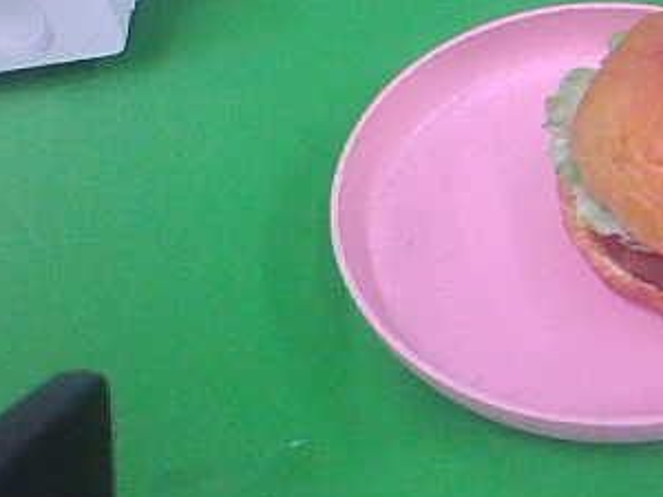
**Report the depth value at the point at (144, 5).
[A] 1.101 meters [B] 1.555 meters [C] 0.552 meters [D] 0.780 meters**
C

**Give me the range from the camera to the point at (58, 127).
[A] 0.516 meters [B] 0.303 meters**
A

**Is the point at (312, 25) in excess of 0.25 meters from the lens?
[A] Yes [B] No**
A

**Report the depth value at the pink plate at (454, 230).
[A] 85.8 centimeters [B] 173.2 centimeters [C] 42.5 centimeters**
C

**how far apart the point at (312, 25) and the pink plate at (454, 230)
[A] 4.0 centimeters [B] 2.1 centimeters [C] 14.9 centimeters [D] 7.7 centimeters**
C

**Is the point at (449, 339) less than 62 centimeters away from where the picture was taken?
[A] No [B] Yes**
B

